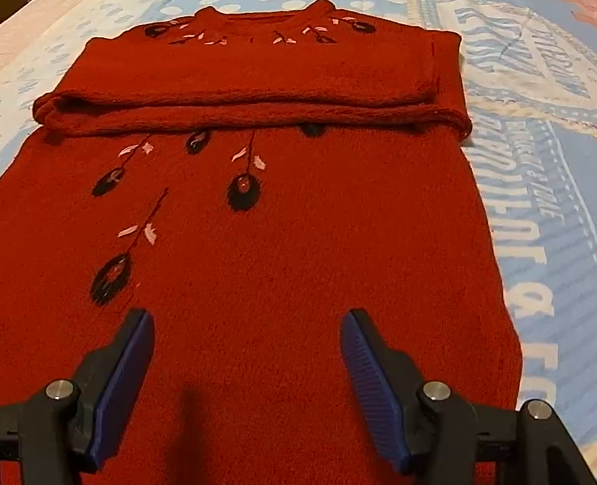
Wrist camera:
Prompt: If I'm looking through this camera, how far away is the spot at (x=72, y=322)? No need to be exact.
Response: 160 mm

Prompt: Given the spot at (x=237, y=219) and the spot at (x=18, y=101), return the one farther from the camera.
Response: the spot at (x=18, y=101)

Prompt: Please report the distance between the lens and the spot at (x=528, y=345). No need to be exact.
Response: 146 mm

Prompt: Work out how far the spot at (x=154, y=281) is from the spot at (x=44, y=190). No need to be exact.
Response: 138 mm

Prompt: From where this photo was taken, how far away is the spot at (x=44, y=190)? No need to be exact.
Response: 229 mm

Prompt: Along the viewing direction, how far away is the spot at (x=182, y=142)? No need to be exact.
Response: 253 mm

Prompt: Give me the depth of the spot at (x=154, y=281). No need to be exact.
Response: 177 mm

